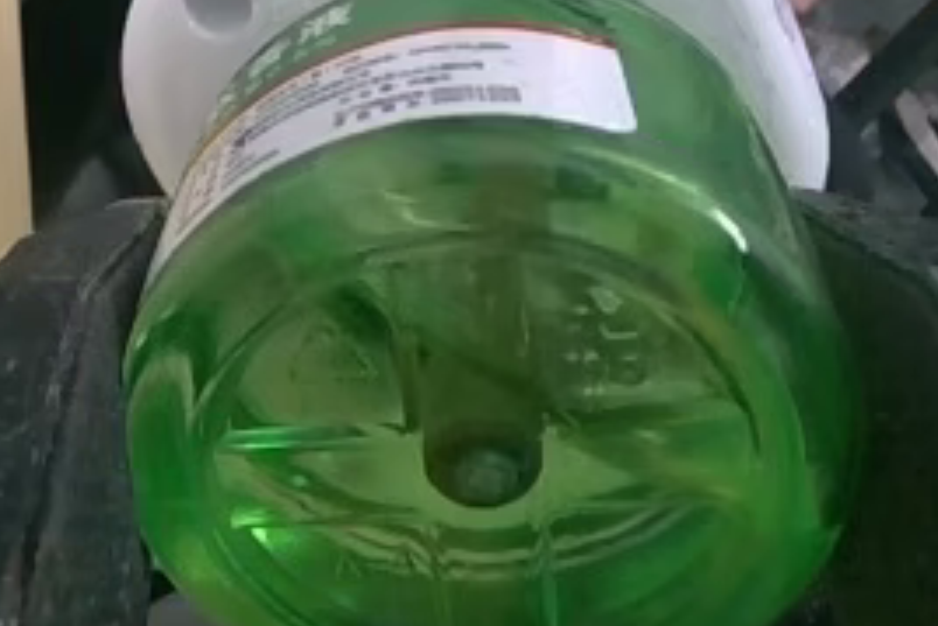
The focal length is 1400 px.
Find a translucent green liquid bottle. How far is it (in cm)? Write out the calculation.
Position in the image: (491, 393)
Edge pixels: (126, 355), (836, 326)
Apparent size = √((836 − 126)² + (355 − 326)²) = 711 px
Real size ≈ 4.1 cm
Depth = focal length × real size / apparent size = 1400 × 4.1 / 711 = 8.1 cm
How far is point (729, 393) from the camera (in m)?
0.078
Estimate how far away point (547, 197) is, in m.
0.076
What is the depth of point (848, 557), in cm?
8.4
